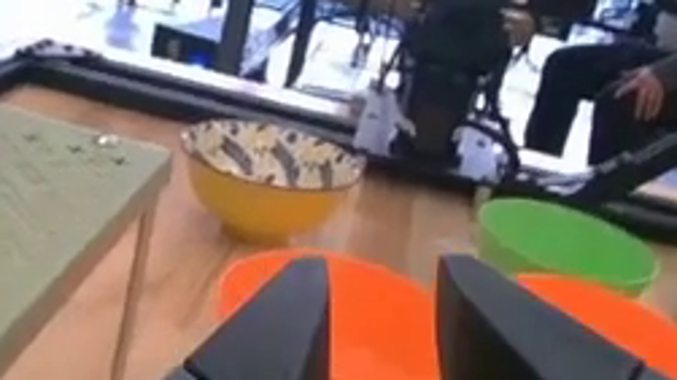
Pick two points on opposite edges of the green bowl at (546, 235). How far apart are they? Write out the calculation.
Actual span ≈ 12.1 cm
Edge pixels: (478, 229), (656, 261)
Span in the image = √((656 - 478)² + (261 - 229)²) = 181 px
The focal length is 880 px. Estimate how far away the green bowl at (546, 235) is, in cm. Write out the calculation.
Depth = focal length · actual span / span in the image = 880 · 12.1 / 181 = 58.8 cm
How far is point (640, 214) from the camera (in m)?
0.753
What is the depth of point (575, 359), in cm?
7.6
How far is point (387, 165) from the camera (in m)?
0.756
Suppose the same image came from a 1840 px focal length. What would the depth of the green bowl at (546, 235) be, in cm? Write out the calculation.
Depth = focal length · actual span / span in the image = 1840 · 12.1 / 181 = 123.0 cm
